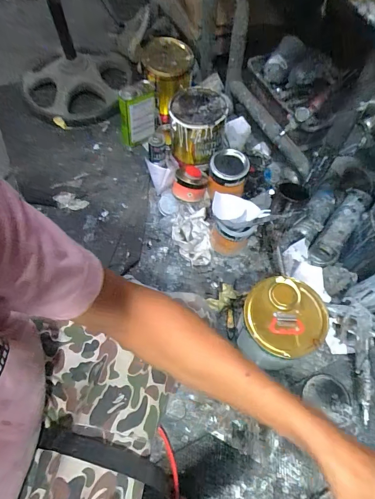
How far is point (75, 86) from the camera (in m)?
1.169
